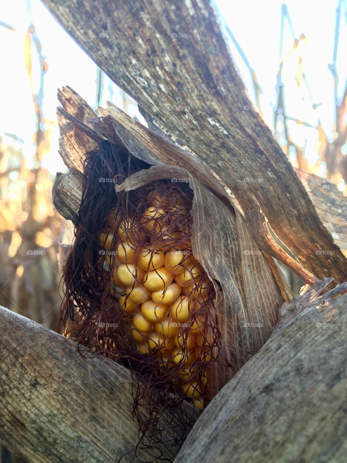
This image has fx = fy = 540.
(1) Before the grasp: does the corn cob at 162,288 fit within a 0.068 m grip aperture?
[A] No [B] Yes
Solution: [B]
(2) So how far away from us is the dried leaf at 228,269 in this picture?
[A] 0.223 m [B] 0.335 m
Solution: [A]
(3) Tell me how far into the scene the yellow corn kernel at 167,295 sits, measured from the camera.
[A] 0.221 m [B] 0.519 m [C] 0.338 m
Solution: [A]
(4) I'm about to grab the yellow corn kernel at 167,295. How wide is it in meters?
Solution: 0.007 m
(5) Report the depth value at the corn cob at 162,288.
[A] 0.692 m [B] 0.473 m [C] 0.222 m [D] 0.324 m
Solution: [C]
(6) If you measured the yellow corn kernel at 167,295 with a tape, what would you get along its longest side in meters?
Solution: 0.013 m
